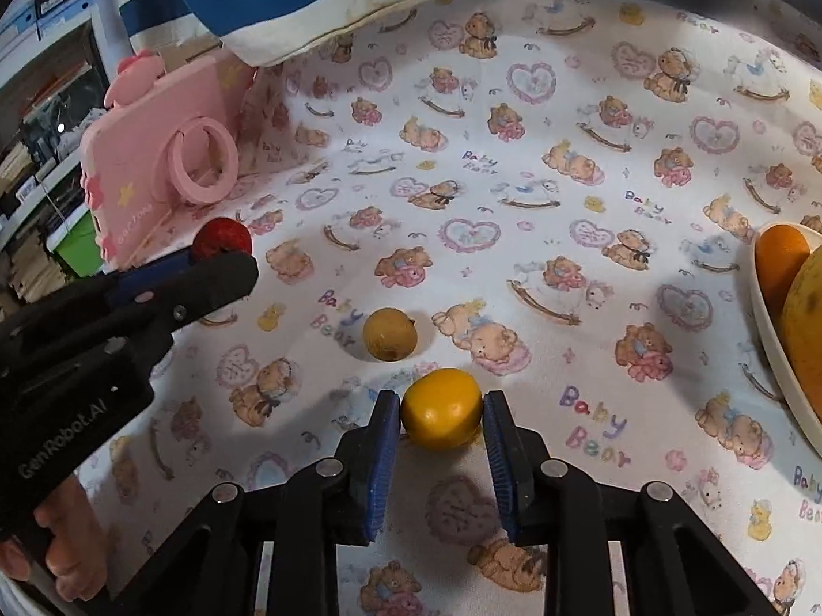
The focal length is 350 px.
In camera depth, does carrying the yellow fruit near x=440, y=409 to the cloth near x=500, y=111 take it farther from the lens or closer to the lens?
Farther

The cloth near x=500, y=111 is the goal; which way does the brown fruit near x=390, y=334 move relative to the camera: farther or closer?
Farther

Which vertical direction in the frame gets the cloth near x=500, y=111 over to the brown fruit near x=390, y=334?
Down

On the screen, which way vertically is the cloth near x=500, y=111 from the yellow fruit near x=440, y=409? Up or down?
Up

